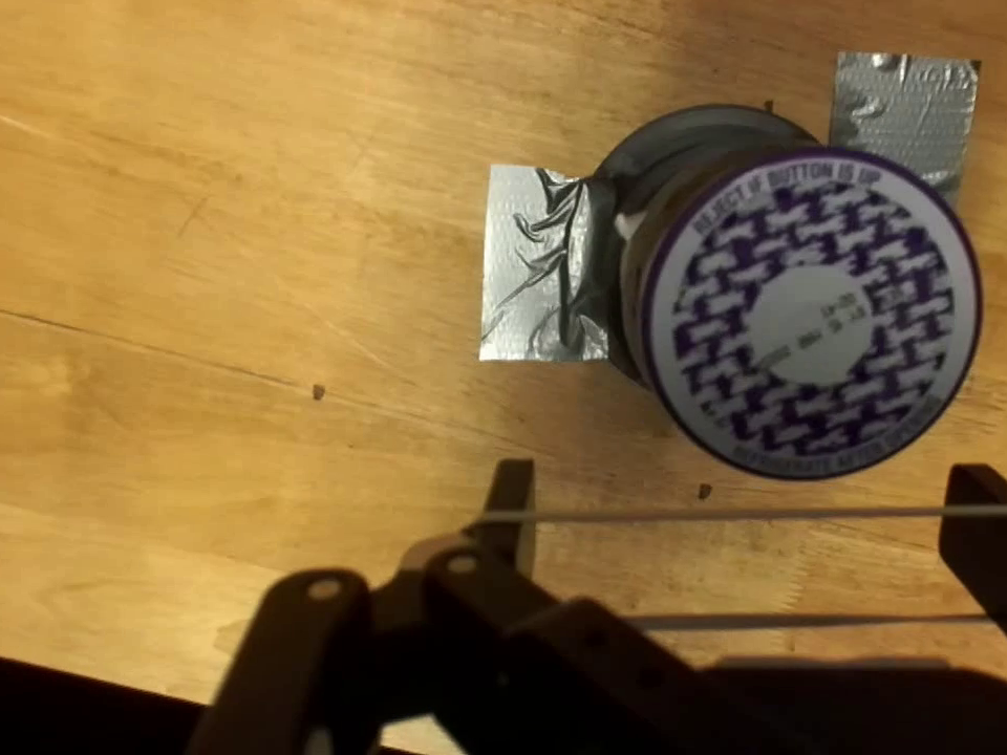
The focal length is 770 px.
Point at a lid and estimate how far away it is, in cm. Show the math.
Location: (810, 295)
Endpoints: (666, 404), (958, 222)
Apparent size = √((958 − 666)² + (404 − 222)²) = 344 px
True size ≈ 6.3 cm
Distance from the camera = focal length × true size / apparent size = 770 × 6.3 / 344 = 14.1 cm
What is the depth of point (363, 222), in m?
0.27
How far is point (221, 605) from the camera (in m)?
0.31
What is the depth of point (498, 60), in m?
0.26
